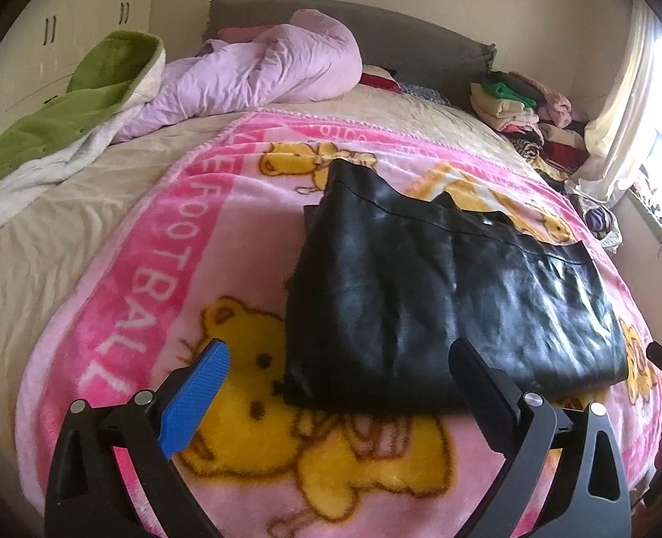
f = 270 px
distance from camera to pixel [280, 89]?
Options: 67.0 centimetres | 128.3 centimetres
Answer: 67.0 centimetres
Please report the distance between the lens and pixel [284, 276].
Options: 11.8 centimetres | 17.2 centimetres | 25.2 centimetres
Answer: 25.2 centimetres
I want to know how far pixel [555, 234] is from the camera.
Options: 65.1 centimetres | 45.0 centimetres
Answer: 45.0 centimetres
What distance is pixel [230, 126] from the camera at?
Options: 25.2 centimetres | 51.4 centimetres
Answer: 51.4 centimetres
